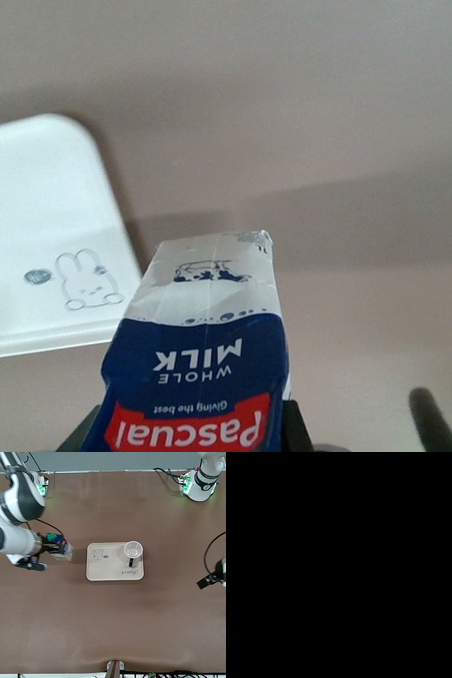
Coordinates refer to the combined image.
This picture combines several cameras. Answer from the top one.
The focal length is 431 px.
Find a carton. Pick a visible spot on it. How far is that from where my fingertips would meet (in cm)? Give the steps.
Where the fingertips would meet: at (194, 418), depth: about 16.4 cm
Carton: at (198, 372), depth: about 15.6 cm
Forward = object depth - fingertip depth = 15.6 - 16.4 = -0.8 cm
Right of the fingertips: about 0.2 cm
Down from the fingertips: about -2.0 cm
Total distance = sqrt(forward^2 + right^2 + down^2) = sqrt((-0.8)^2 + 0.2^2 + (-2.0)^2) = 2.2 cm
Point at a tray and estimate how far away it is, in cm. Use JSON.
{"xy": [10, 215], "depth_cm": 37.9}
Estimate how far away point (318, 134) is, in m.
0.336
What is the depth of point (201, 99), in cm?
32.9
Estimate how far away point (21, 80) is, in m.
0.330
